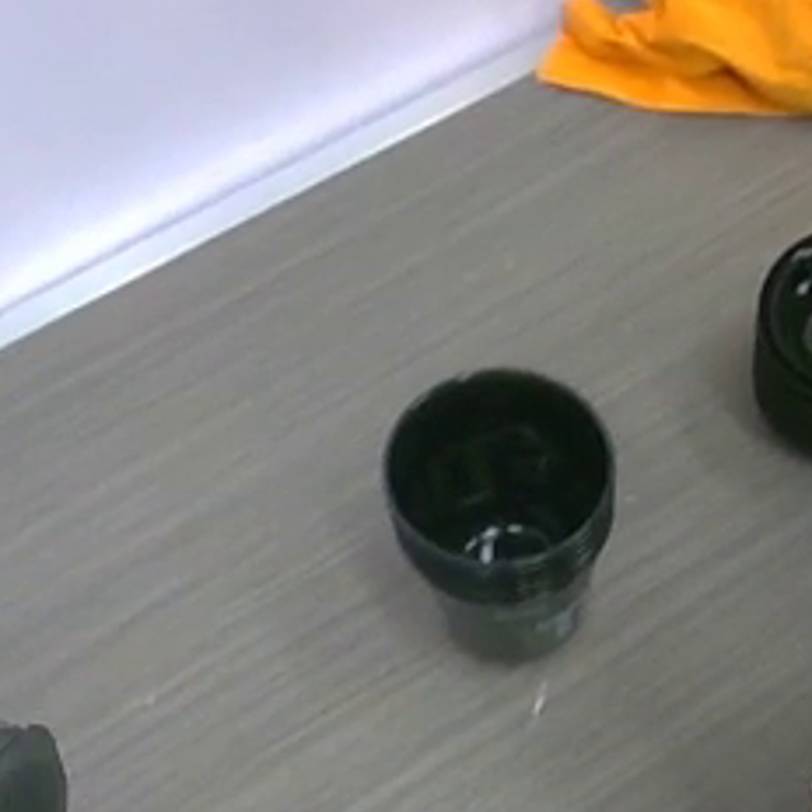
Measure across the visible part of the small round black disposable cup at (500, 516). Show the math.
Actual size ≈ 12.5 cm
Endpoints: (500, 372), (500, 659)
Size in pixels = 659 − 372 = 287 px
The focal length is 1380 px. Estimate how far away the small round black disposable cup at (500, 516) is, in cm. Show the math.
Distance = focal length × actual size / size in pixels = 1380 × 12.5 / 287 = 60.1 cm
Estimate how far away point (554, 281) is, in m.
0.718
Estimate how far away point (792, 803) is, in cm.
58.2
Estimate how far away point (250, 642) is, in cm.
63.7
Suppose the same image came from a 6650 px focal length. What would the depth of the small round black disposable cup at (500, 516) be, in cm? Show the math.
Distance = focal length × actual size / size in pixels = 6650 × 12.5 / 287 = 289.6 cm
